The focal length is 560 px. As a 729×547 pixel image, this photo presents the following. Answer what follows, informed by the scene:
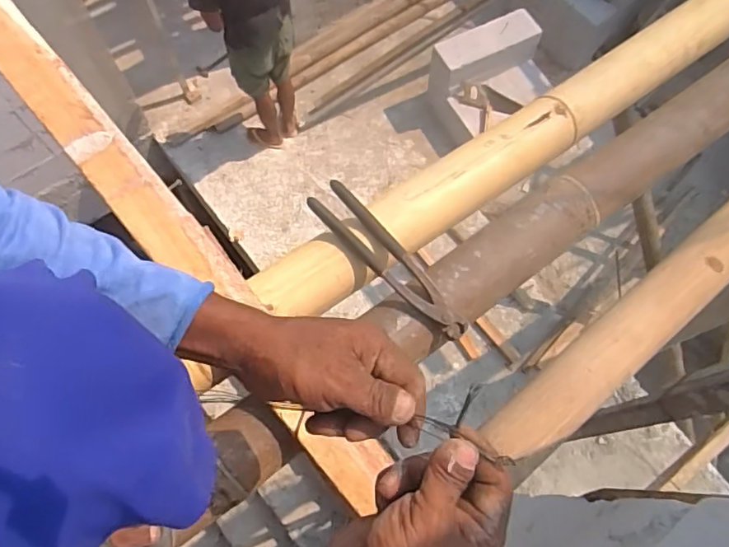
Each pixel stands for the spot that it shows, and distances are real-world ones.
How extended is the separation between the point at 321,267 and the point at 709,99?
0.591m

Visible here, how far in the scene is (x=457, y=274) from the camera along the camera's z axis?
0.640 meters

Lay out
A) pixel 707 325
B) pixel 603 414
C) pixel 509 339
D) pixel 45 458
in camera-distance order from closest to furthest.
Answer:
pixel 45 458
pixel 603 414
pixel 707 325
pixel 509 339

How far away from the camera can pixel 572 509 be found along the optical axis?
2.834 feet

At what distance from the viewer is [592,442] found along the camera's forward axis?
8.090 feet

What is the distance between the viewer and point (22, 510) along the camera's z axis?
0.172m

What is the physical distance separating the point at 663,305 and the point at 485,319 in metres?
1.978

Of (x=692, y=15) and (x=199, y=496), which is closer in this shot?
(x=199, y=496)

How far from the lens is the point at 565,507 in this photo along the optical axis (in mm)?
891

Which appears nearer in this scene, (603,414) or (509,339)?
(603,414)

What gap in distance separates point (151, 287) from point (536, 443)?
0.444 meters

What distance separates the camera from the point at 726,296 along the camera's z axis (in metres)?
1.693

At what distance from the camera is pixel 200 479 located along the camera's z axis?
20.5cm

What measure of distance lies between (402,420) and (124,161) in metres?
0.413

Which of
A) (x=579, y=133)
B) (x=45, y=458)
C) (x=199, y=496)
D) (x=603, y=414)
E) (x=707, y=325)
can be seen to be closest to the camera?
(x=45, y=458)

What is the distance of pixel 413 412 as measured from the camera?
33.4 cm

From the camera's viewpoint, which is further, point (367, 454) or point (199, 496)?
point (367, 454)

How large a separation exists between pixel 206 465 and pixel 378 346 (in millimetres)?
152

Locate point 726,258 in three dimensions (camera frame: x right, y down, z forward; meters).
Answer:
(0.445, -0.019, 0.686)

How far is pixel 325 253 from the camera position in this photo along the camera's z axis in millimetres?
628

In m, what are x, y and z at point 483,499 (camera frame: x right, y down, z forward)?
(0.068, 0.130, 0.320)

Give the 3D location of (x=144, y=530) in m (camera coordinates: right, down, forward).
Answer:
(-0.194, 0.228, 0.491)

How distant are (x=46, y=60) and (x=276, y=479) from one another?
2.440 metres
